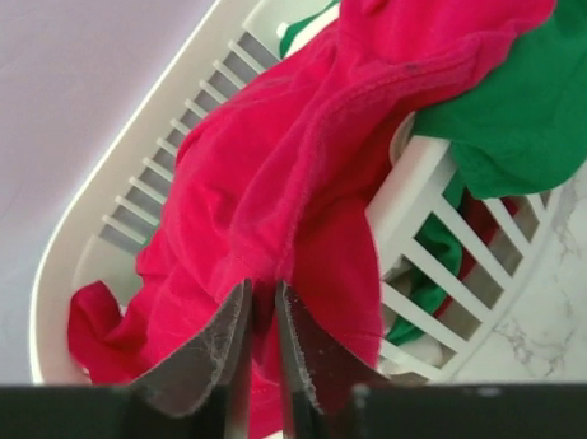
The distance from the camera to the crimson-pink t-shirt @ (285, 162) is 159 mm.
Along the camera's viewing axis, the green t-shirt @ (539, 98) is 189 mm out.
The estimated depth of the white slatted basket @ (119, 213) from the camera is 458 mm.
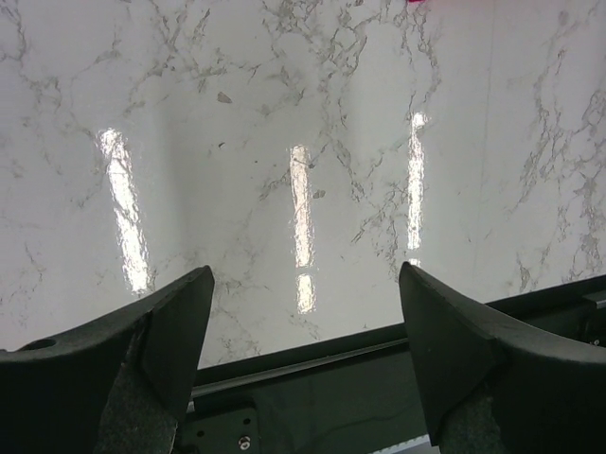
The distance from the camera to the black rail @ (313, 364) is 349 mm.
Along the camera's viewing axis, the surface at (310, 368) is 348 mm out.
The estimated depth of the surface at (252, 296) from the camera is 311 mm.
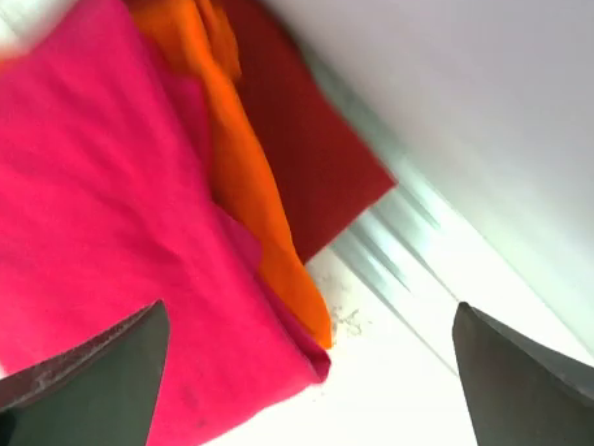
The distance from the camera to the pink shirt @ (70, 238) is 259 mm.
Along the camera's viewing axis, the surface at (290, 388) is 263 mm out.
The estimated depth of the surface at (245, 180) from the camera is 265 mm.
